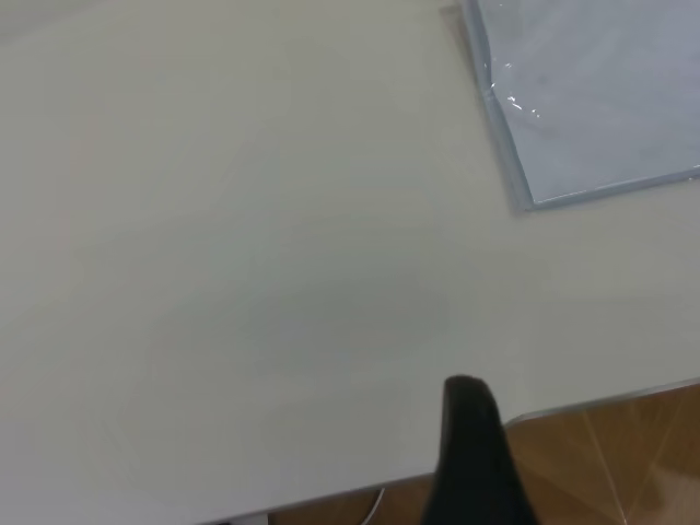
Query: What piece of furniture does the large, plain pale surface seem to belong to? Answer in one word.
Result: Table
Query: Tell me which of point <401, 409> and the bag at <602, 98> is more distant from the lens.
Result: bag at <602, 98>
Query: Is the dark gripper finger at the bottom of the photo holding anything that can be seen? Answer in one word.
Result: No
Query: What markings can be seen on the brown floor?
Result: The brown floor has thin, pale lines running across it, like the joints between tiles.
